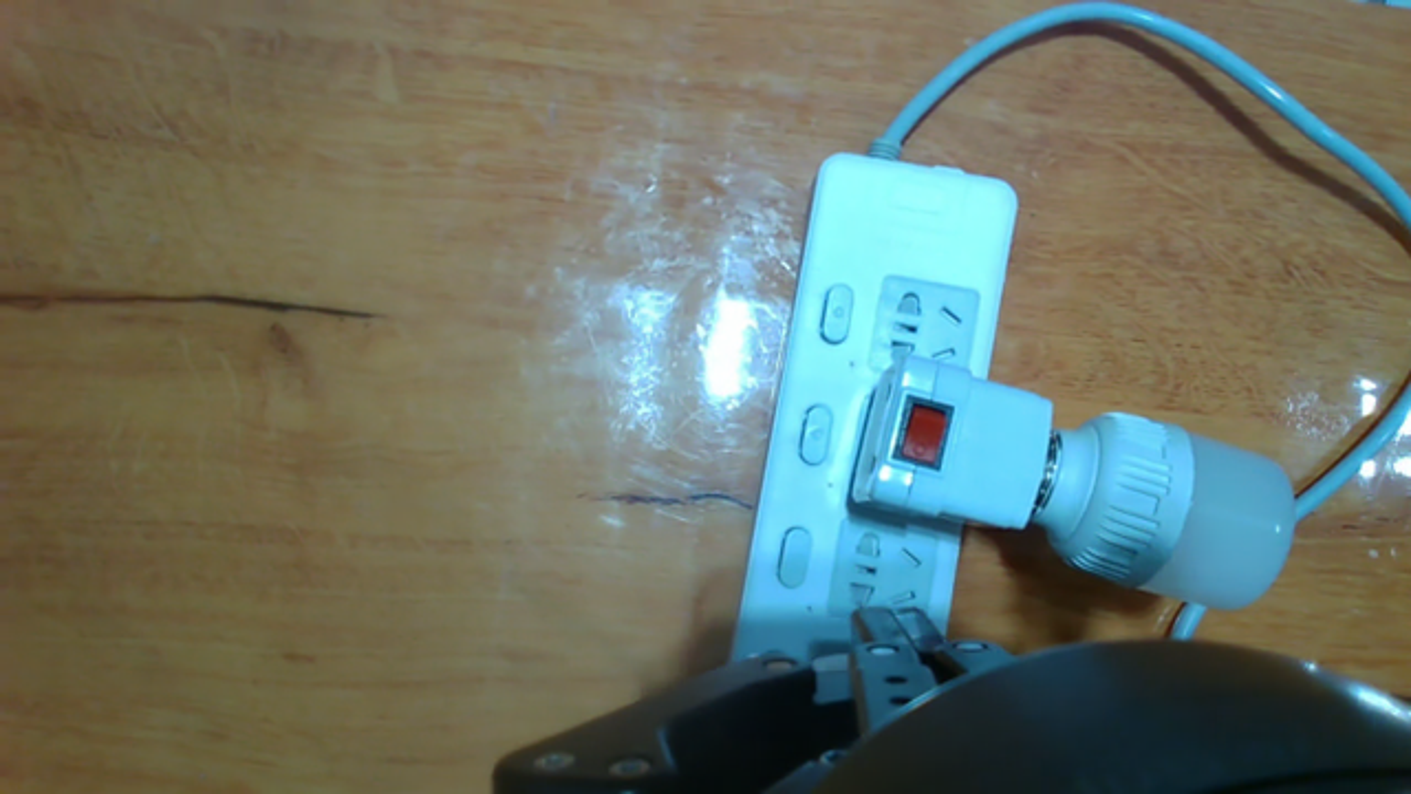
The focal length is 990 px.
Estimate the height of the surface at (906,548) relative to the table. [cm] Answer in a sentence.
Its height is 3.2 cm.
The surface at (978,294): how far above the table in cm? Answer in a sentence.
It's 3.2 cm up.
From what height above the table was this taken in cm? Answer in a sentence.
The camera is at 37.2 cm.
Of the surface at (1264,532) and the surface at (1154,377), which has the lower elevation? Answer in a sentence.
It's the surface at (1154,377).
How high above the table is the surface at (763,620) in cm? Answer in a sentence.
It's 3.2 cm up.
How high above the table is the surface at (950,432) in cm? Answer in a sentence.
It's 9.4 cm up.
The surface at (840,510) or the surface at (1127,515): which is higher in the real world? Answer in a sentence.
The surface at (1127,515) is higher.
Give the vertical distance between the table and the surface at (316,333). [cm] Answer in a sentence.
It's 0.0 cm up.
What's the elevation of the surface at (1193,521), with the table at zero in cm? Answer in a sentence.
It's 9.5 cm up.
